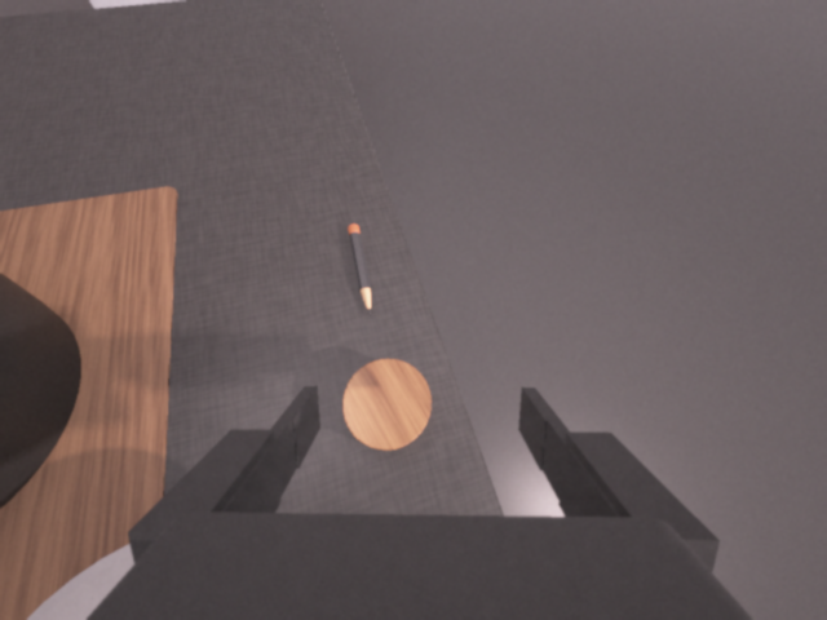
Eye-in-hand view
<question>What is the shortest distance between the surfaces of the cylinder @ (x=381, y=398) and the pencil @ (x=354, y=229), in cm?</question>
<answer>4</answer>
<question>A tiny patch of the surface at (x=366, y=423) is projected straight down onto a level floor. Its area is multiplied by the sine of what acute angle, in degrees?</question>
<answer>90</answer>
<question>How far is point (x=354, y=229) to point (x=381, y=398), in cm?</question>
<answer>15</answer>
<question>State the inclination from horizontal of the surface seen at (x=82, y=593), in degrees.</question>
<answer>67</answer>
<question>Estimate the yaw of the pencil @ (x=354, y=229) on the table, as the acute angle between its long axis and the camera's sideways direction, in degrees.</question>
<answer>77</answer>
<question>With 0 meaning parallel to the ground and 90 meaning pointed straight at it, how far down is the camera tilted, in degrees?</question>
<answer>66</answer>
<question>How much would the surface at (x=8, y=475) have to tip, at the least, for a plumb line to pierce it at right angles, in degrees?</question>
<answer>77</answer>
